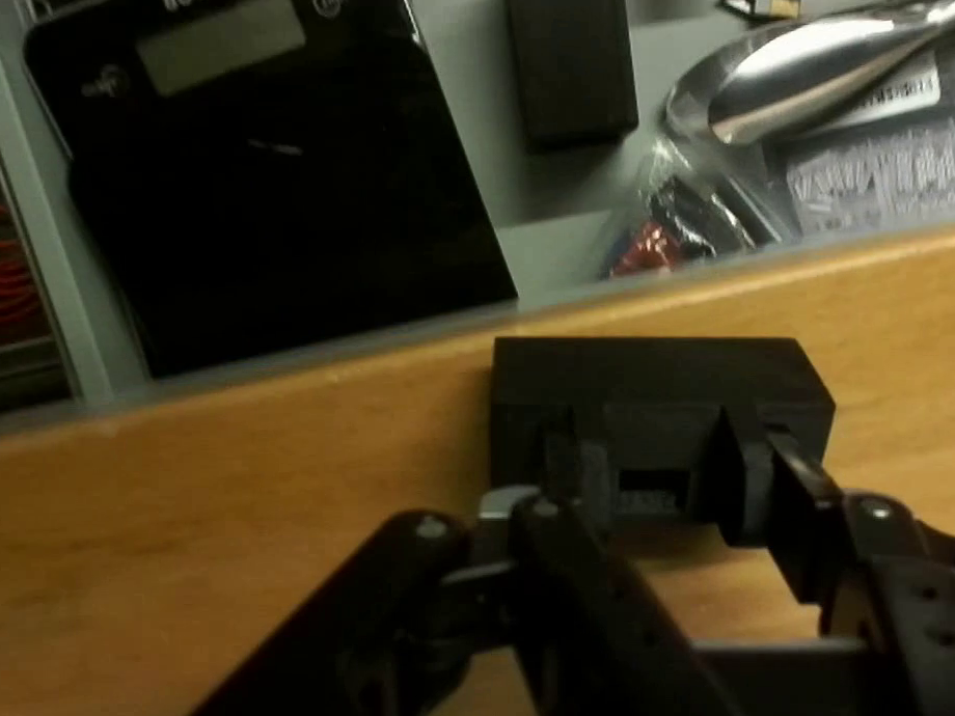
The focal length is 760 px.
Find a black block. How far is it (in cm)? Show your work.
Pixel: (665, 372)
Endpoints: (489, 442), (827, 442)
Size in the image = 827 - 489 = 338 px
Real size ~ 7.4 cm
Depth = focal length * real size / size in the image = 760 * 7.4 / 338 = 16.6 cm
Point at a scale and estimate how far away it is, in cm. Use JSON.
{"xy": [276, 197], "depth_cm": 30.4}
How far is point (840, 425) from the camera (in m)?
0.209
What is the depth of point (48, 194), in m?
0.293
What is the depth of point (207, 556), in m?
0.216
